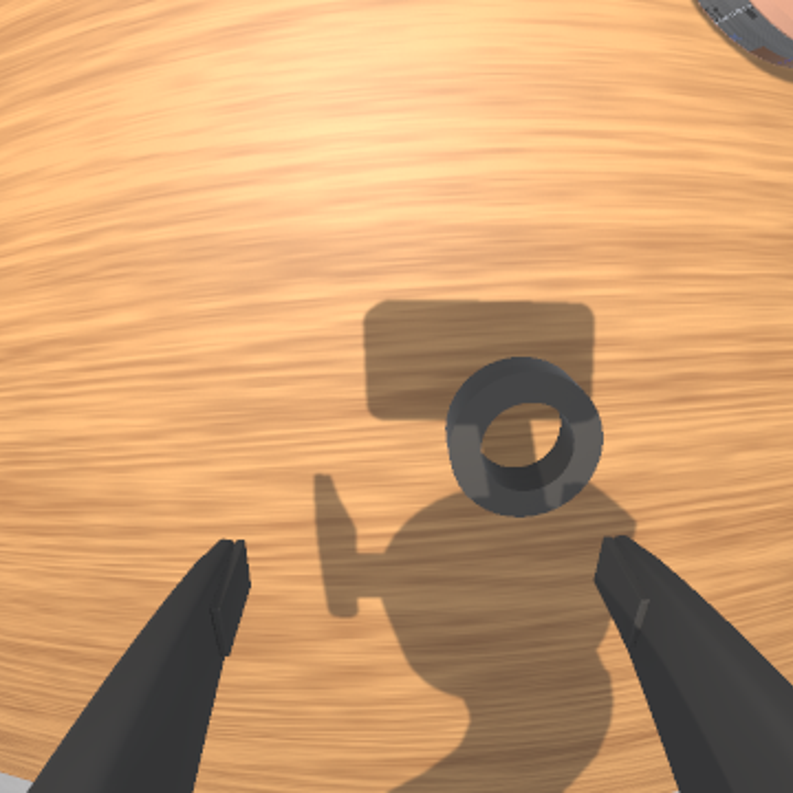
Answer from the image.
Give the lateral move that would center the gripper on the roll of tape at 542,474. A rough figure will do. Right 5 centimetres
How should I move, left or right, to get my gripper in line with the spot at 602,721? Right
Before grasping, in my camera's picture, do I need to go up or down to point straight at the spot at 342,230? Up
